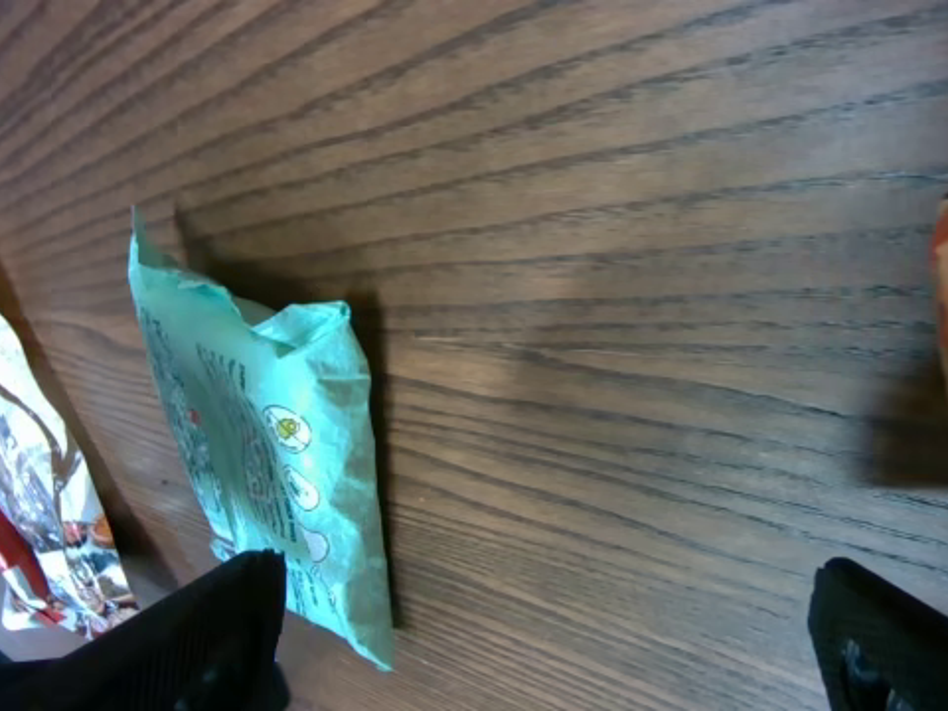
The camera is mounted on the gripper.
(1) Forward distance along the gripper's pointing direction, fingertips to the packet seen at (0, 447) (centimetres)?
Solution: Approximately 16.8 cm.
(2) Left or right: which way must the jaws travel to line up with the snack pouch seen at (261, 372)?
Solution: The snack pouch seen at (261, 372)? left.
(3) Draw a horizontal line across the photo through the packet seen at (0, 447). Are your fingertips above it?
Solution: No.
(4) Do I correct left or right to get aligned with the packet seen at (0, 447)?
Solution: I'd say left.
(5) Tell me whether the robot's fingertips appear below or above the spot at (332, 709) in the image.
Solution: The robot's fingertips appear above the spot at (332, 709) in the image.
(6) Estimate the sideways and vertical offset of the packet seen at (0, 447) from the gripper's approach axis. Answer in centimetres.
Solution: Shift 24.9 cm left and 8.6 cm down.
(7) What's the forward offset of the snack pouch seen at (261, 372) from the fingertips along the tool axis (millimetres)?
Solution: Still 61 mm.
